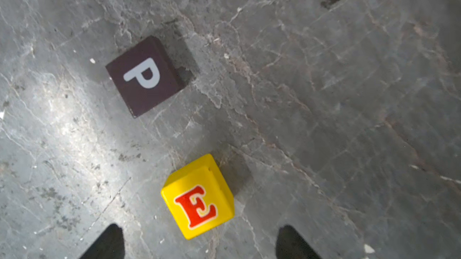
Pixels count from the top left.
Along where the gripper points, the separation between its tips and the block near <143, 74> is 50 mm.
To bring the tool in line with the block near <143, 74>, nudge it left.
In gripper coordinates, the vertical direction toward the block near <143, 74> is up.
